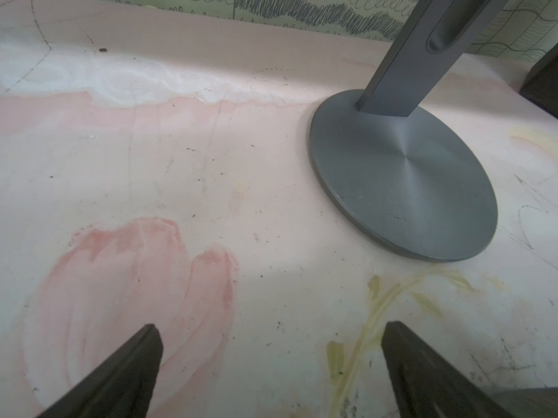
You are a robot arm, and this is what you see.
closest to cam between point (230, 70) and point (6, 156)?
A) point (230, 70)
B) point (6, 156)
B
point (381, 35) vs point (293, 161), which is further away
A) point (381, 35)
B) point (293, 161)
A
Please compute the straight-line distance between point (381, 35) and point (6, 156).
A) 92 centimetres
B) 50 centimetres
B
